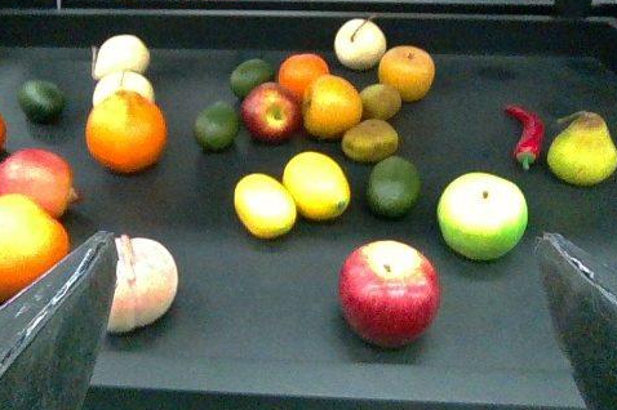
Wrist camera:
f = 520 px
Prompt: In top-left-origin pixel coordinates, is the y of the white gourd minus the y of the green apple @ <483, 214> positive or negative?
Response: positive

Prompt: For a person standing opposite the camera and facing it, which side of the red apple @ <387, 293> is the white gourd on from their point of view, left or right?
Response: right

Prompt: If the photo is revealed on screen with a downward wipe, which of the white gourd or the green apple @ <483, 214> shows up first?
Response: the green apple

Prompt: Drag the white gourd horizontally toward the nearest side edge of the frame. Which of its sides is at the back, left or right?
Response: right

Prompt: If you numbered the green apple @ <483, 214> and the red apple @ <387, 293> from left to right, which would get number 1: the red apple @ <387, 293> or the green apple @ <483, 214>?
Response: the red apple

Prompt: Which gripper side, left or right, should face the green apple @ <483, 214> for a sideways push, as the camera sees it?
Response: right

